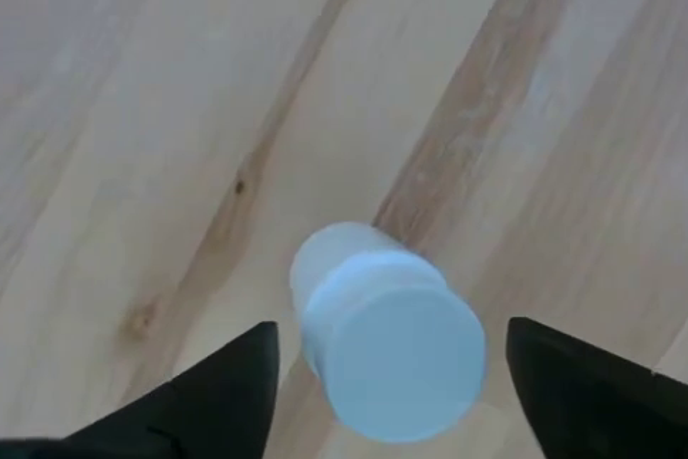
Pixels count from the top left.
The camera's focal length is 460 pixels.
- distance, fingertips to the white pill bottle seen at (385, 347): 22 mm
